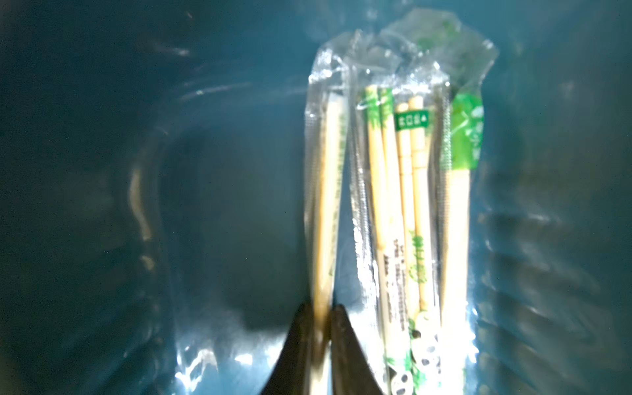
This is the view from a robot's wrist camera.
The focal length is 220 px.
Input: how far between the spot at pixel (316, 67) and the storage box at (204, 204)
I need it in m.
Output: 0.062 m.
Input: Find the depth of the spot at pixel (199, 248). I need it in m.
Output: 0.086 m.
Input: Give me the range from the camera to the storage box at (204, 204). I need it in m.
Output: 0.084 m.
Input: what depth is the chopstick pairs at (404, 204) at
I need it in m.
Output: 0.079 m.
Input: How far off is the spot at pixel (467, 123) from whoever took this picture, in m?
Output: 0.075 m.
